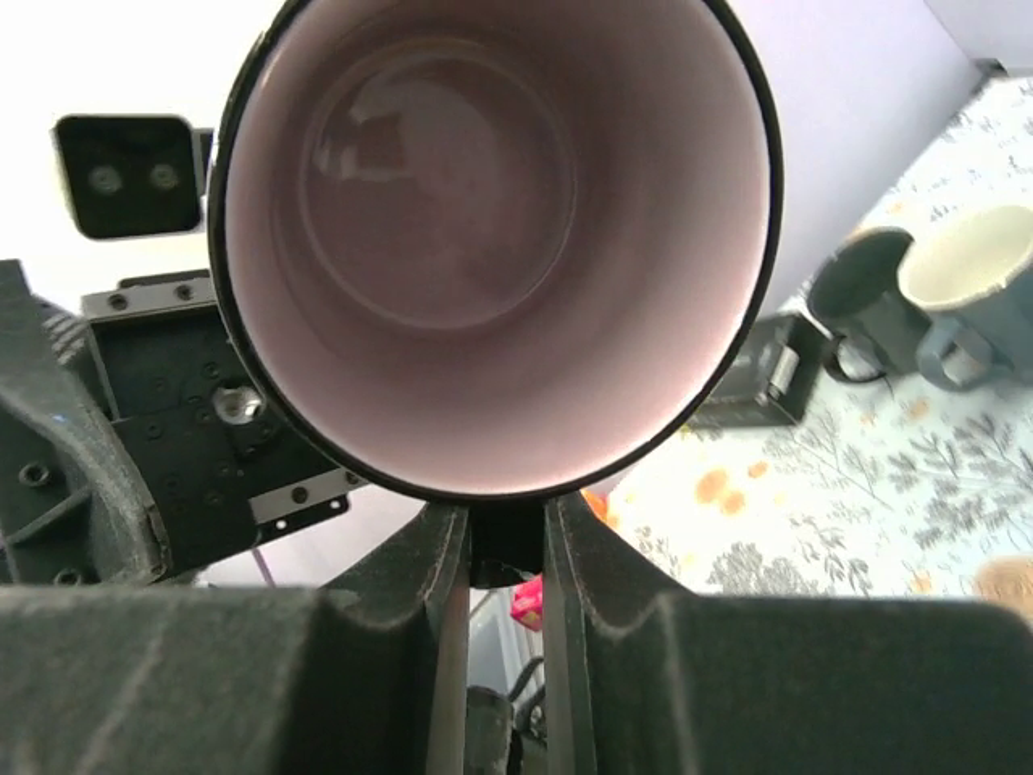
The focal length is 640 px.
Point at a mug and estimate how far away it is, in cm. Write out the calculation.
Location: (970, 275)
Opposite edges: (966, 215), (966, 389)
Span in pixels = 389 − 215 = 174 px
True span ≈ 11.4 cm
Depth = focal length × true span / span in pixels = 640 × 11.4 / 174 = 41.9 cm
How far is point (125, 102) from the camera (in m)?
0.581
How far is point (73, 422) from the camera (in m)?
0.158
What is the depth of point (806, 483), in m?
0.539
